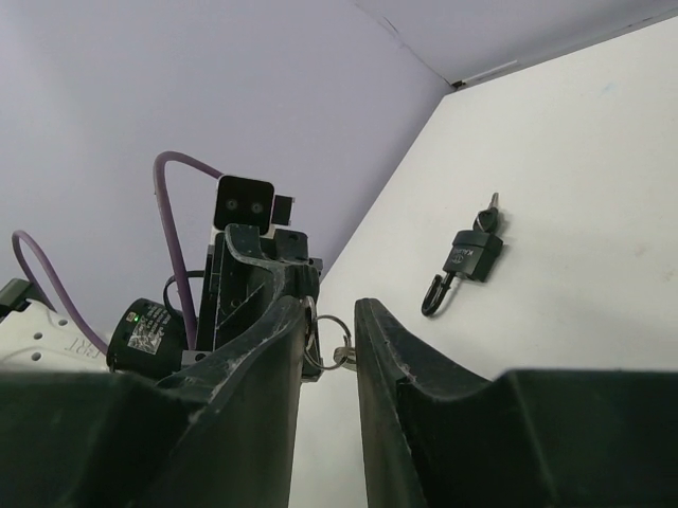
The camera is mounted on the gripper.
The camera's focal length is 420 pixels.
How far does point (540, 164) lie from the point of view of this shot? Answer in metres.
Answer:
about 0.451 m
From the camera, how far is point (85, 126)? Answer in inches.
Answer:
about 28.8 in
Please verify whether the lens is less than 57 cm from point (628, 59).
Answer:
yes
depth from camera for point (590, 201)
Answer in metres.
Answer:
about 0.360 m
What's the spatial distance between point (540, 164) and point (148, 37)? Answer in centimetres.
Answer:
about 68.2 cm
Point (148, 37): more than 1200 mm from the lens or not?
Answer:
no
